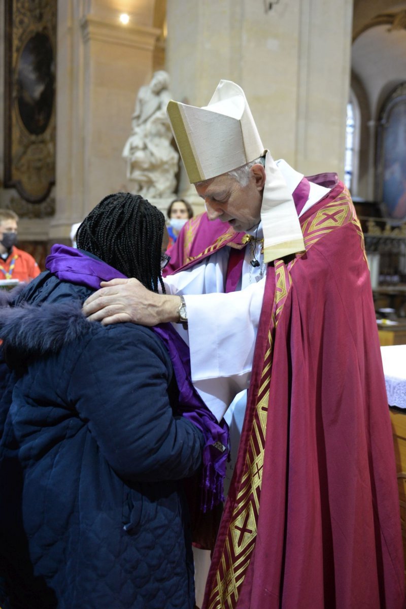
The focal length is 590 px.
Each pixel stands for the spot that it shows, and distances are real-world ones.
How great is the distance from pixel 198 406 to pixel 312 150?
5296mm

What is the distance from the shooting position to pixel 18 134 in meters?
11.9

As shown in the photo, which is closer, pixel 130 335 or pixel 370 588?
pixel 130 335

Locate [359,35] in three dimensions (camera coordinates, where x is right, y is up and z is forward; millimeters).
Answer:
(4012, 6885, 15023)

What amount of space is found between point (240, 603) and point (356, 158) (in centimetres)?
1811

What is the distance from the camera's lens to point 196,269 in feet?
7.16

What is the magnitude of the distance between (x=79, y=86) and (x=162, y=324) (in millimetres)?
8207

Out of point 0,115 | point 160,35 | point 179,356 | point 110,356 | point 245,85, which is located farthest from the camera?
point 0,115

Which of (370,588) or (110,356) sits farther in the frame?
(370,588)

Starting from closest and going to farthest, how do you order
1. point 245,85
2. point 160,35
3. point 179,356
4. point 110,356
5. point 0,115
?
point 110,356 → point 179,356 → point 245,85 → point 160,35 → point 0,115

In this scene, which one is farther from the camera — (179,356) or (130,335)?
(179,356)

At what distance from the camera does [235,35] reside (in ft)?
19.0

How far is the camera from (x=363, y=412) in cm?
174

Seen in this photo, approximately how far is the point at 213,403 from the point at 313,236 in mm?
598

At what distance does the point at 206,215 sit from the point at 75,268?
1086 millimetres

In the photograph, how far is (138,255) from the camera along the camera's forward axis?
1.46 meters

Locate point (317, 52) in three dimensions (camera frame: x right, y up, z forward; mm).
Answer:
(1217, 2667, 6207)

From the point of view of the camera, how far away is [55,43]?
10359mm

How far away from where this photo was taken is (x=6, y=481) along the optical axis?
1.42 m

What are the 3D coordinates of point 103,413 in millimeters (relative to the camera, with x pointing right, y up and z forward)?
(-213, -233, 1253)

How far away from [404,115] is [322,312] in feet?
57.8

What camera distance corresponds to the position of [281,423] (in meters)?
1.65

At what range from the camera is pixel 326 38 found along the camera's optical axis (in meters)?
6.22
